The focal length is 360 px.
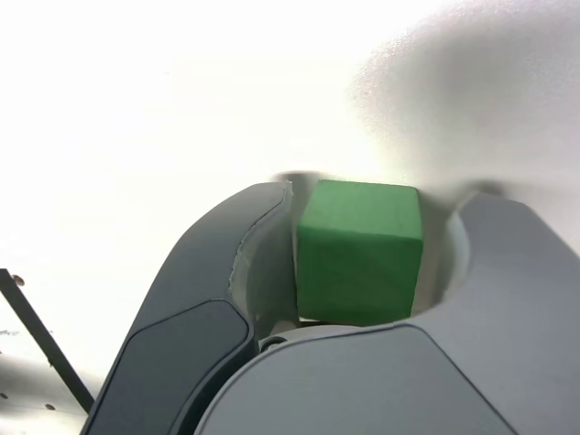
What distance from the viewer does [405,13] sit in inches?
4.52

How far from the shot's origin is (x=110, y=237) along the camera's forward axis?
0.638 ft

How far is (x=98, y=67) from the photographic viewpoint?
14.9 cm

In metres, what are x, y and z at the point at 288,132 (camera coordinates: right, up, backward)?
(-0.001, 0.034, -0.143)

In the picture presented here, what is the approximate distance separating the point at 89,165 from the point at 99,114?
29 mm

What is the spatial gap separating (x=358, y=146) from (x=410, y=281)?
56mm

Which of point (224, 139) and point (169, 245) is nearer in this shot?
point (224, 139)

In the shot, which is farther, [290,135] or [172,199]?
[172,199]

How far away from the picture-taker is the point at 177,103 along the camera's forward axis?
0.15 metres

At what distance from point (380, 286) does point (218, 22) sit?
0.11 m

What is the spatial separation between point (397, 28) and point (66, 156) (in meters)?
0.16

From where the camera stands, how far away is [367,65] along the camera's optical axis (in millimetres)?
125

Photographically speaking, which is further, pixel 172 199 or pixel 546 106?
pixel 172 199

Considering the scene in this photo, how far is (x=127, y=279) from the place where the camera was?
20.7 centimetres

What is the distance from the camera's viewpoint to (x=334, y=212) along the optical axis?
12.1 cm

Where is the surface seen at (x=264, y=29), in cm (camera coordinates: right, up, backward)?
(-0.9, 6.7, -12.7)

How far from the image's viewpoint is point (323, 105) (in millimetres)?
135

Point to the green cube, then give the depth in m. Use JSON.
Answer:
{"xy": [360, 249], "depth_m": 0.112}
